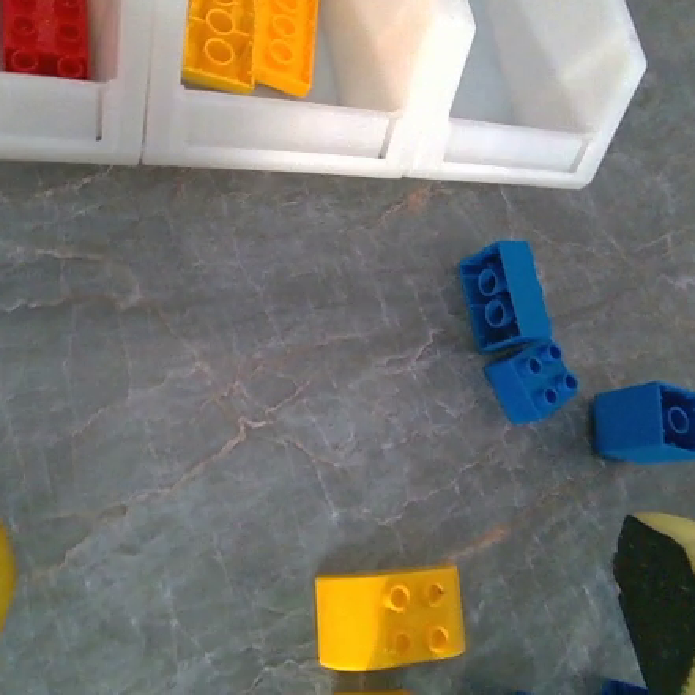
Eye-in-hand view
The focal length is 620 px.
### Forward distance along the approach axis, fingertips to the loose yellow lego near (x=390, y=618)? Reply in plain English.
That'd be 9.1 centimeters.

